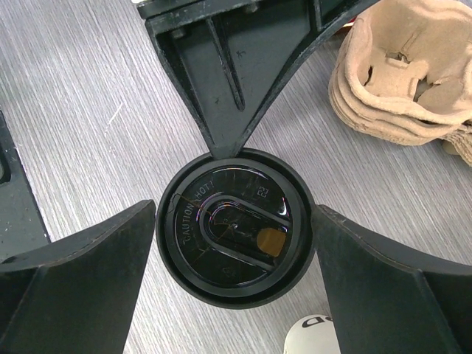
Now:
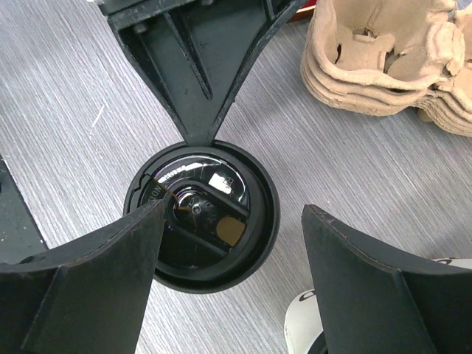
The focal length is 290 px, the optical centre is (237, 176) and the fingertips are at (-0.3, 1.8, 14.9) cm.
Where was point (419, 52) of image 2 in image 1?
[455, 84]
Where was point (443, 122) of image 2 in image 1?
[470, 159]
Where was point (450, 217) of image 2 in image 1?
[467, 256]
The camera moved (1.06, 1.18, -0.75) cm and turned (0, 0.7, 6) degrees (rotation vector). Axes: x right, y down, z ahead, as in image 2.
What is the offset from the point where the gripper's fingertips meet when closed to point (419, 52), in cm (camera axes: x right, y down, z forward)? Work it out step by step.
Same point in image 1: (455, 84)
Lens distortion: small
With the camera's turn undone = (455, 84) rotated by (0, -0.7, -6) degrees = (439, 63)
Disparity in x = 439 - 419 = 20 px
Pixels from centre = 439 - 237 = 202 px
Depth = (focal length · move right - pixels from centre · move ahead) / disparity = (290 · 1.06 - 202 · (-0.75)) / 20 = (307.4 - (-151.5)) / 20 = 458.9 / 20 = 22.9 cm
Right of the camera ≈ 14.6 cm
Down from the camera ≈ -9.9 cm
Offset = (right, down, depth) - fingertips = (14.6, -9.9, 22.9) - (-0.3, 1.8, 14.9) = (14.9, -11.7, 8.0) cm
Between the fingers? no
